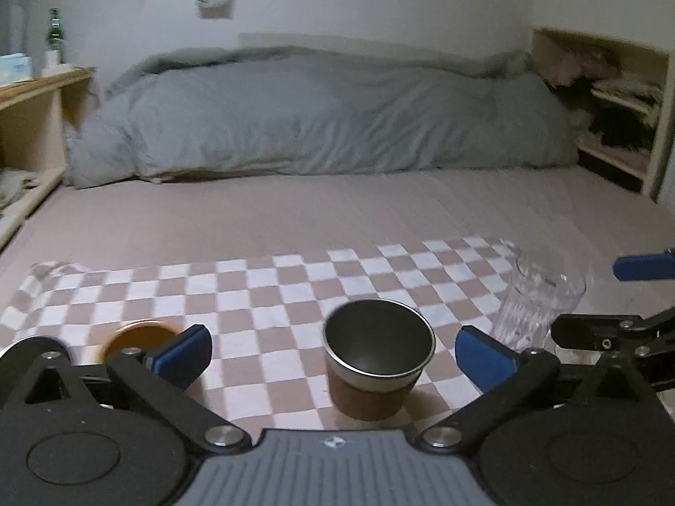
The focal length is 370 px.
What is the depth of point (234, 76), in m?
1.050
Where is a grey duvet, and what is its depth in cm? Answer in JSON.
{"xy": [198, 114], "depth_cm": 93.2}
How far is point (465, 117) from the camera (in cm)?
121.4
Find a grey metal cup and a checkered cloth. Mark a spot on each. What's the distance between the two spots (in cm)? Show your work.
Grey metal cup: pixel (379, 344), depth ≈ 28.8 cm
Checkered cloth: pixel (264, 310), depth ≈ 42.1 cm
Gap across the image ≈ 11.8 cm
Depth gap = 42.1 - 28.8 = 13.3 cm
Total distance = sqrt(gap across the image^2 + depth gap^2) = sqrt(11.8^2 + 13.3^2) = 17.8 cm
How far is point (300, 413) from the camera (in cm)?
30.2
